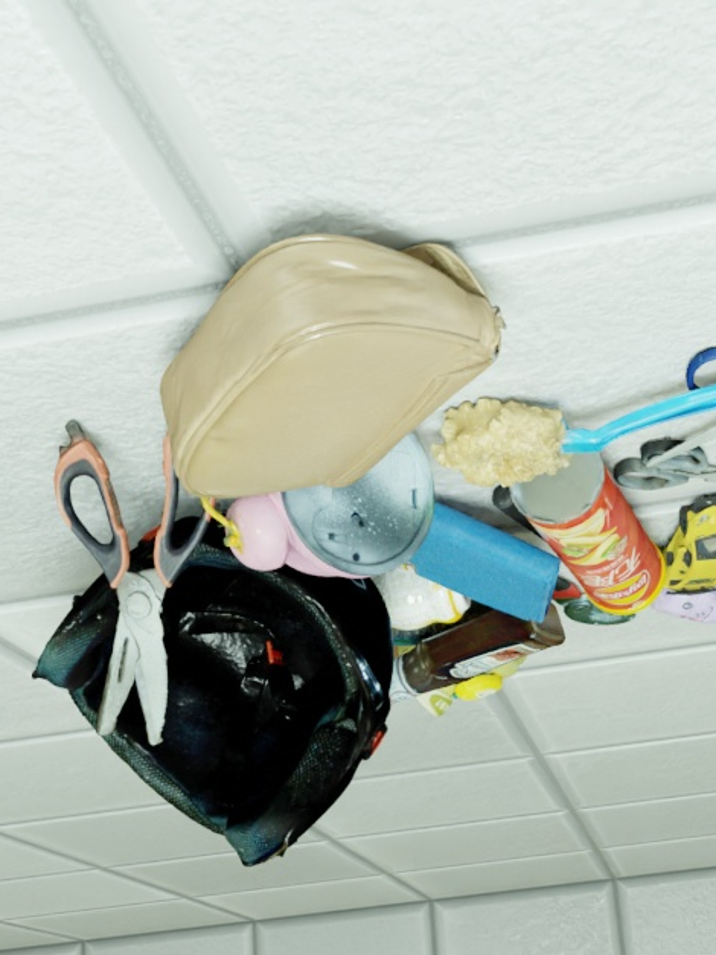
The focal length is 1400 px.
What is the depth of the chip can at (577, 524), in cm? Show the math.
Edge pixels: (552, 473), (637, 613)
Actual size across the view: about 12.5 cm
Apparent size = sqrt((637 - 552)^2 + (613 - 473)^2) = 164 px
Depth = focal length * actual size / apparent size = 1400 * 12.5 / 164 = 106.7 cm
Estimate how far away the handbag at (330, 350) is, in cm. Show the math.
Edge pixels: (182, 484), (452, 250)
Actual size across the view: about 19.9 cm
Apparent size = sqrt((452 - 182)^2 + (484 - 250)^2) = 357 px
Depth = focal length * actual size / apparent size = 1400 * 19.9 / 357 = 78.0 cm
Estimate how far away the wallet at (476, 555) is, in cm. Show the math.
Edge pixels: (423, 540), (552, 599)
Actual size across the view: about 10.9 cm
Apparent size = sqrt((552 - 423)^2 + (599 - 540)^2) = 142 px
Depth = focal length * actual size / apparent size = 1400 * 10.9 / 142 = 107.5 cm
